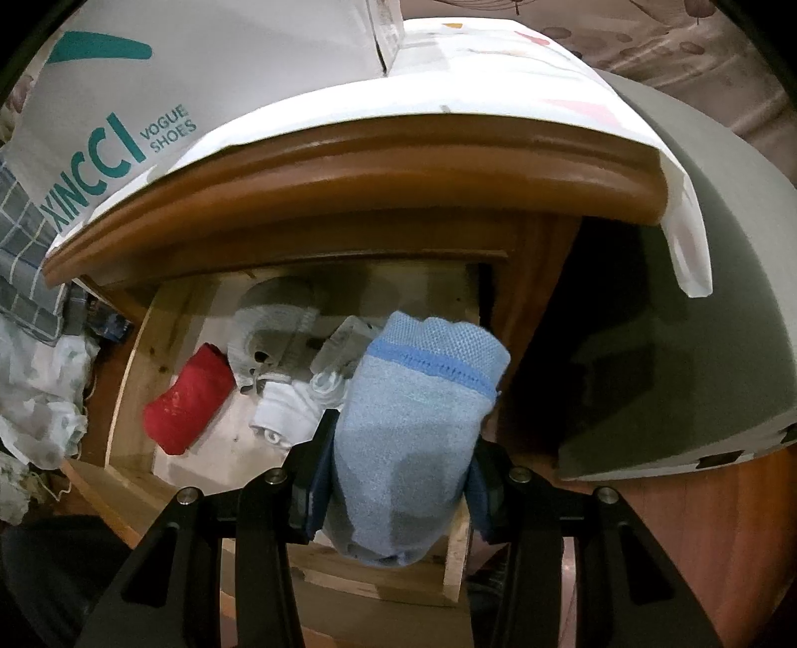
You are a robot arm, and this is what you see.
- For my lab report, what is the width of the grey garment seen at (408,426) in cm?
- Approx. 4.5 centimetres
